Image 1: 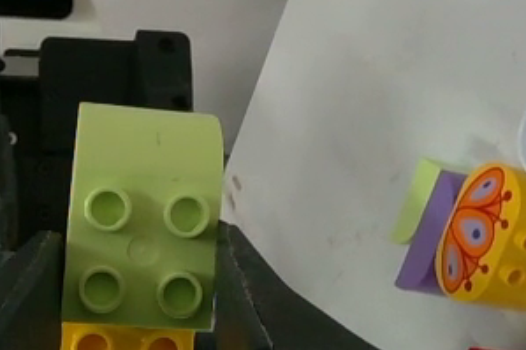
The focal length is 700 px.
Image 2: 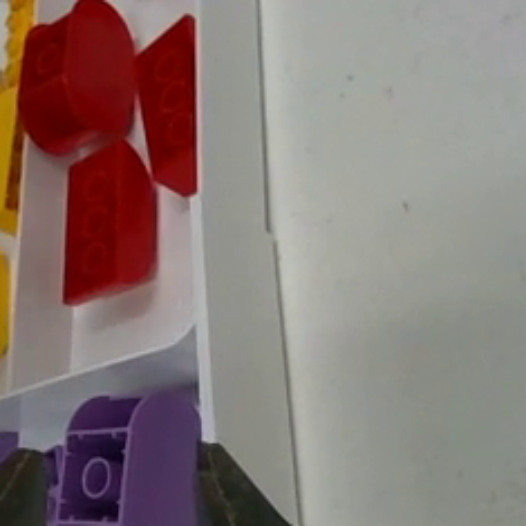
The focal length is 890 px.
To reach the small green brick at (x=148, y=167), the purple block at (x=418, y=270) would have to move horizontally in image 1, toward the left.
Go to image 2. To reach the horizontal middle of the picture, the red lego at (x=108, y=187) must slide right.
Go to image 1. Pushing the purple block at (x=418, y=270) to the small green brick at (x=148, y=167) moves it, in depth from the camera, closer
